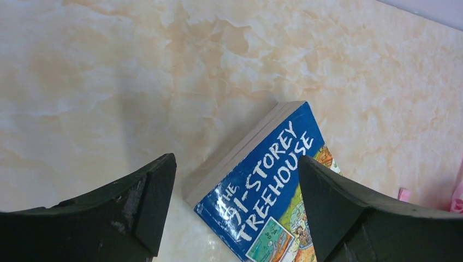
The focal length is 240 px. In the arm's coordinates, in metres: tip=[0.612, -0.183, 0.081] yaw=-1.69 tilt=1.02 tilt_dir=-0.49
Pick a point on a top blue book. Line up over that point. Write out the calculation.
Top blue book: at (251, 210)
Where the gripper would land: (201, 156)
Error right in the image ≈ 0.034 m
Error up in the image ≈ -0.043 m
Image right, in the arm's axes = (cos(yaw), sin(yaw)) = (cos(-1.69), sin(-1.69)) = (-0.119, -0.993)
Image up, in the arm's axes = (-sin(yaw), cos(yaw)) = (0.993, -0.119)
Move = error right × image right + error up × image up = 0.034 × (-0.119, -0.993) + (-0.043) × (0.993, -0.119) = (-0.047, -0.029) m
Target = tip + move = (0.612, -0.183) + (-0.047, -0.029) = (0.565, -0.212) m
Length of the move = √((-0.047)² + (-0.029)²) = 0.055 m
Lined up to begin with (within 0.02 m)? 0.055 ≥ 0.02, so no
